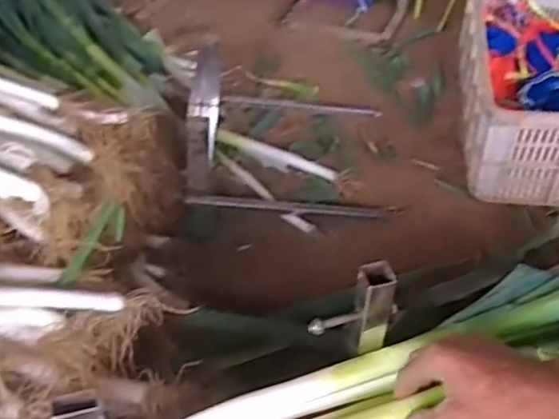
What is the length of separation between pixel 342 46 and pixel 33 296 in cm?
114.3

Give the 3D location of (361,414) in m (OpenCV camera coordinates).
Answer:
(0.075, 0.188, 0.548)

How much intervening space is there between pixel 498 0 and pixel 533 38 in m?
0.128

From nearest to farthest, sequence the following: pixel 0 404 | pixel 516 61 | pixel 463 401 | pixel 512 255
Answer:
1. pixel 463 401
2. pixel 0 404
3. pixel 512 255
4. pixel 516 61

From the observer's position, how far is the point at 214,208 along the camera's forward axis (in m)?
1.122

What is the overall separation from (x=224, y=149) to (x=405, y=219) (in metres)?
0.416

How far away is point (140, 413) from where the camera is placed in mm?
635

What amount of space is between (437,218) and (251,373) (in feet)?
1.489

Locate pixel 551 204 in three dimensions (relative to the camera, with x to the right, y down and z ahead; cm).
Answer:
(52.3, -1.0, 115.4)

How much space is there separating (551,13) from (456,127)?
1.222 ft

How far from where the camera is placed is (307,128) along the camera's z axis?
4.355ft

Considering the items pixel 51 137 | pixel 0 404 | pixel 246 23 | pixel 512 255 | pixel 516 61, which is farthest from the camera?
pixel 246 23

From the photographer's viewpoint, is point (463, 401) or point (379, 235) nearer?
point (463, 401)

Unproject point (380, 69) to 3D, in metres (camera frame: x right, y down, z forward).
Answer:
(0.240, -0.335, 1.431)

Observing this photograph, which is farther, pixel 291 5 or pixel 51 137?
pixel 291 5

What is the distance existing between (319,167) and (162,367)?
0.548 meters

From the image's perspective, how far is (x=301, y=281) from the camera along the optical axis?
1.106 m

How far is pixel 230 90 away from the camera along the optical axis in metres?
1.402

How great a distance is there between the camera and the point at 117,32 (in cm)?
142.1

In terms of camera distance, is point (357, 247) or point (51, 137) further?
point (357, 247)

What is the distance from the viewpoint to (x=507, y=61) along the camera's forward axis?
4.352ft

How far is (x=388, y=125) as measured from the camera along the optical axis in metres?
1.362

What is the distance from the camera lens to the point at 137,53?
1441 millimetres
